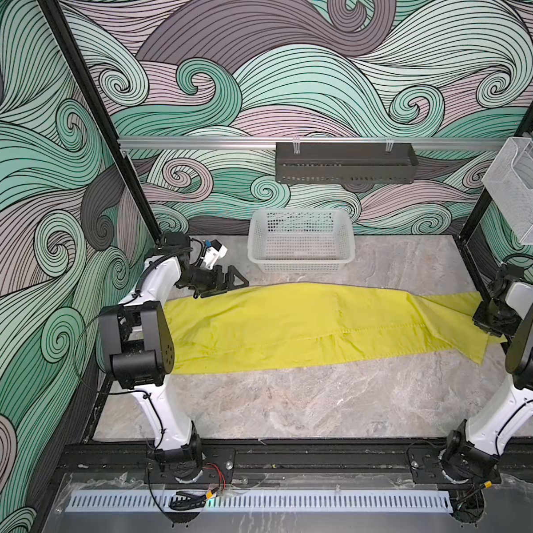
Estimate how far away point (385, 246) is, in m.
1.22
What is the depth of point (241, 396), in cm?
86.0
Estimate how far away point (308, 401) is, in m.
0.85
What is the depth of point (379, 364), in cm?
91.5
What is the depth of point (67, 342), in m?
0.79
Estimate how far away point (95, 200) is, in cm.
90.0
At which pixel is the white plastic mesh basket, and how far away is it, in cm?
(283, 241), 121.4 cm
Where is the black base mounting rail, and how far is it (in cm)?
(77, 461), 77.2 cm
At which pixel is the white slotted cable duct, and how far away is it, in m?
(78, 501), 0.711 m
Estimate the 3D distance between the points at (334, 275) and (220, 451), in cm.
61.8
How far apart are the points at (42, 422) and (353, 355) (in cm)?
75.8
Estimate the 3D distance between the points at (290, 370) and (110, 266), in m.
0.62
